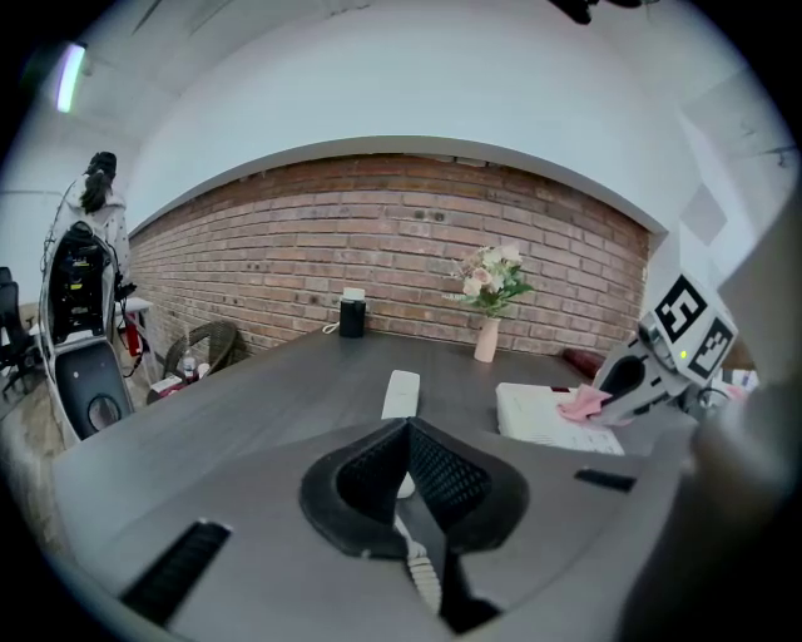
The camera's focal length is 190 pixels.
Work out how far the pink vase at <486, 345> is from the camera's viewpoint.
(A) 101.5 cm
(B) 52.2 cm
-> (B)
